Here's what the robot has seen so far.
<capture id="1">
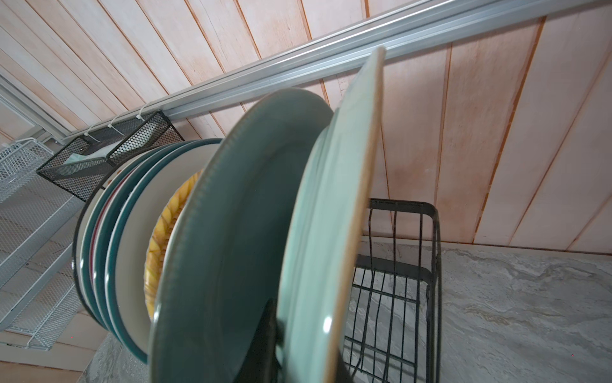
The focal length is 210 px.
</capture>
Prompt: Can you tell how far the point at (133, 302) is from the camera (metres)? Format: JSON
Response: {"value_m": 0.146}

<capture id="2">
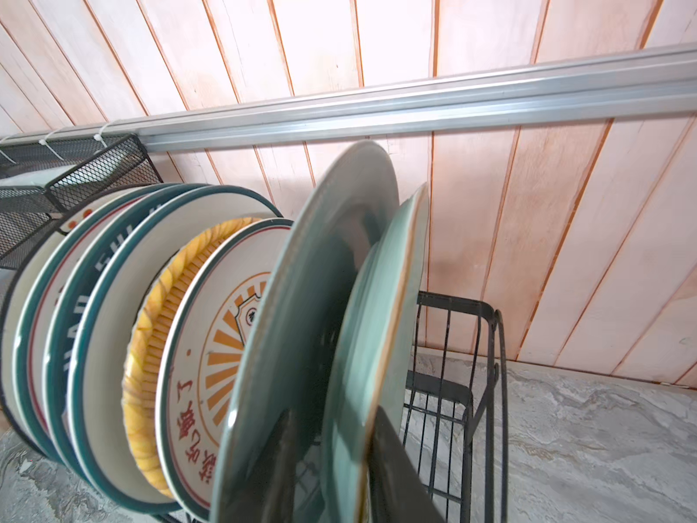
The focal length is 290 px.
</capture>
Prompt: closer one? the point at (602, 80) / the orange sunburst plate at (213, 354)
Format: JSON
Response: {"value": "orange sunburst plate at (213, 354)"}

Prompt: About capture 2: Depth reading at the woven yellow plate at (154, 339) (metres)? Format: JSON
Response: {"value_m": 0.144}

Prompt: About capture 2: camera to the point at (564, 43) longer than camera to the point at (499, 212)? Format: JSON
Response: {"value": false}

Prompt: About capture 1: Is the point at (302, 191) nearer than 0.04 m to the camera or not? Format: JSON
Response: {"value": false}

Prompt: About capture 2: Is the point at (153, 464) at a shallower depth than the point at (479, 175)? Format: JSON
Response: {"value": true}

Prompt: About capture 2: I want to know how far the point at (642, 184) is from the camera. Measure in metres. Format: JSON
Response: {"value_m": 0.282}

